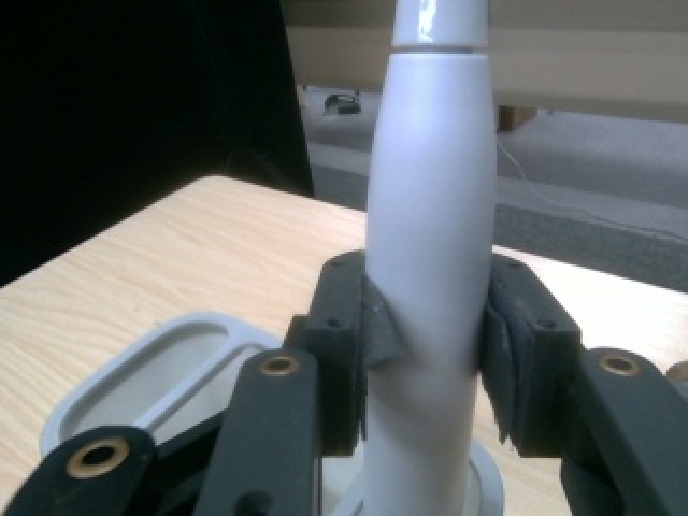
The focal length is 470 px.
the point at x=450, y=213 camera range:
8 cm
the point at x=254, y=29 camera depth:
111 cm
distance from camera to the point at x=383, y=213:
9 cm
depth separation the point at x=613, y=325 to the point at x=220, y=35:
79 cm
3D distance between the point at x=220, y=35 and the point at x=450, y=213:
117 cm
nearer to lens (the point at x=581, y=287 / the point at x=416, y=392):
The point at x=416, y=392
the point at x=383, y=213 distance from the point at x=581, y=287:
31 cm
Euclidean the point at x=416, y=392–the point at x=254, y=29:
119 cm
